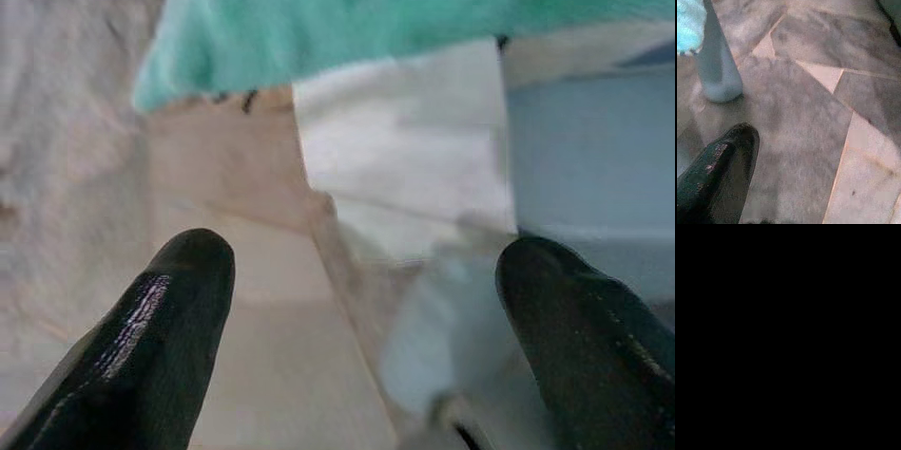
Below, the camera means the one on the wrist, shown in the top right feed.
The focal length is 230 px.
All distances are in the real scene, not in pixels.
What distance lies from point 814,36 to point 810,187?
0.519 m

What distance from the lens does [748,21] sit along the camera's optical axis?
0.803 meters

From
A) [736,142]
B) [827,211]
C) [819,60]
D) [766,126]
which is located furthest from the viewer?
[819,60]

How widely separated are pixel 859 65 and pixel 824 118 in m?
0.252

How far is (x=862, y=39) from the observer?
30.80 inches

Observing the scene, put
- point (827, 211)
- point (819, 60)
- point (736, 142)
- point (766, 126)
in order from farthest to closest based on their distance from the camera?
point (819, 60) → point (766, 126) → point (827, 211) → point (736, 142)

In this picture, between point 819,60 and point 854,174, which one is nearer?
point 854,174

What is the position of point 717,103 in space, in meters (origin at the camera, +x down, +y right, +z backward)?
(-0.020, -0.179, -0.585)

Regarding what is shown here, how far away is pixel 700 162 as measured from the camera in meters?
0.068

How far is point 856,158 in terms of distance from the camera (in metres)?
0.505

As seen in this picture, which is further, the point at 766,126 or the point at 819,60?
the point at 819,60

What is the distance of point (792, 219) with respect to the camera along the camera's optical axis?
0.416 metres

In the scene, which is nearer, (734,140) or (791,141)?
(734,140)

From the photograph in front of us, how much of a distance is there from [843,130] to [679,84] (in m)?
0.440

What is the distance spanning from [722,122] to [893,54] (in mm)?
602

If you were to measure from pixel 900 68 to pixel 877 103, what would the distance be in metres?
0.203

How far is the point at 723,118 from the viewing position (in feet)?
1.838

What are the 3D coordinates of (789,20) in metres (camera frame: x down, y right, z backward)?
(-0.329, 0.002, -0.821)

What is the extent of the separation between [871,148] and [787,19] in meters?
0.556

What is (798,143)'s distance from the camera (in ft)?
1.701

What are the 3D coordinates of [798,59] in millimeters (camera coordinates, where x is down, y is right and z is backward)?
(-160, 27, -698)

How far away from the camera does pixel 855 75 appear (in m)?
0.671

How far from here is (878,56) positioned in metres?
0.737
